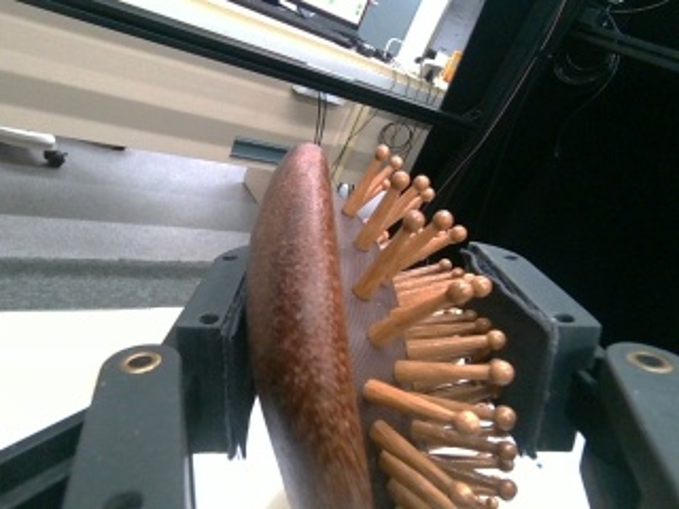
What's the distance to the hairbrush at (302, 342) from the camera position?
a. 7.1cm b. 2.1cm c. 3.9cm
a
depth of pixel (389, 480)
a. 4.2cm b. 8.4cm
b
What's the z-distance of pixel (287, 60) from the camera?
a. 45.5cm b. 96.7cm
b
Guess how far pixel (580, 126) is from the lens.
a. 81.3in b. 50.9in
b
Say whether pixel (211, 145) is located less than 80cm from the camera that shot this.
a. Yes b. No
b
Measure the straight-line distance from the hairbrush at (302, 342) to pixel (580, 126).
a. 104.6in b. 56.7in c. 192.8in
b
